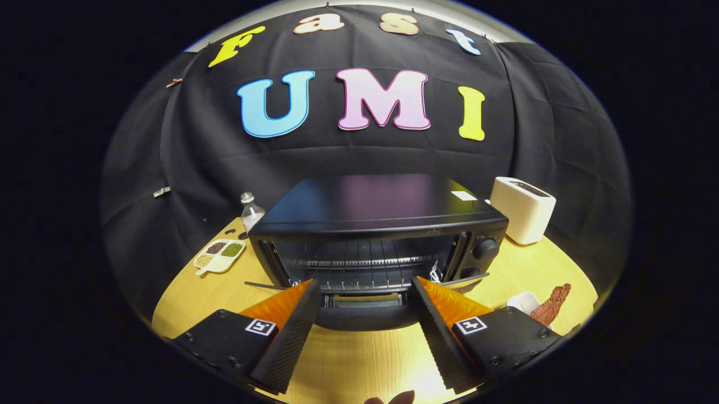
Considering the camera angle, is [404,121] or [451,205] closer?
[451,205]

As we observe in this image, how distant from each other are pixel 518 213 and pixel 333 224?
0.503 meters

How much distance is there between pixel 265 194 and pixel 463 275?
729 millimetres

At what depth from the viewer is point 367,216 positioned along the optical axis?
20.4 cm

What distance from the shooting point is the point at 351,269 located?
335 mm

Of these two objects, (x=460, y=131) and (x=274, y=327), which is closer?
(x=274, y=327)

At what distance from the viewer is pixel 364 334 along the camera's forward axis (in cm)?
21.8

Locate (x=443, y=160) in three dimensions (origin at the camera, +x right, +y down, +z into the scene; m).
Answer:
(0.322, -0.233, 0.682)

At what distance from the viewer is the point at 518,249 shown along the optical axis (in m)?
0.357

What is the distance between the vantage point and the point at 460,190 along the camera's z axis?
0.277 meters

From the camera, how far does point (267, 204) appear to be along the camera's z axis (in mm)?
690

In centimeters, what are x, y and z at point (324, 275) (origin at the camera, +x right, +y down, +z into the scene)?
(-7.7, 14.4, 32.3)

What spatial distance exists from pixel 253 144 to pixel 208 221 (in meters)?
0.472

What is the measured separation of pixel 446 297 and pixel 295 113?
717mm

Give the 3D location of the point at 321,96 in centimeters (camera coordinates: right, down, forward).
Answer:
(-15.8, -47.0, 53.0)

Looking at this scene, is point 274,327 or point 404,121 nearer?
point 274,327

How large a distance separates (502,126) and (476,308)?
1.006 meters

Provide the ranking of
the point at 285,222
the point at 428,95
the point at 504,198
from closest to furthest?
the point at 285,222, the point at 504,198, the point at 428,95

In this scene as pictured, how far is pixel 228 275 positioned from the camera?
0.324 metres

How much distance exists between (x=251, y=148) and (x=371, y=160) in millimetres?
475

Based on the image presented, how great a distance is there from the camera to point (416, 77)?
0.518m

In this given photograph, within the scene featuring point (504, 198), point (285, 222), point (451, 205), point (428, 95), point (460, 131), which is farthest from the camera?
point (460, 131)

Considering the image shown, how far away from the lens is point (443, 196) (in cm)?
25.5
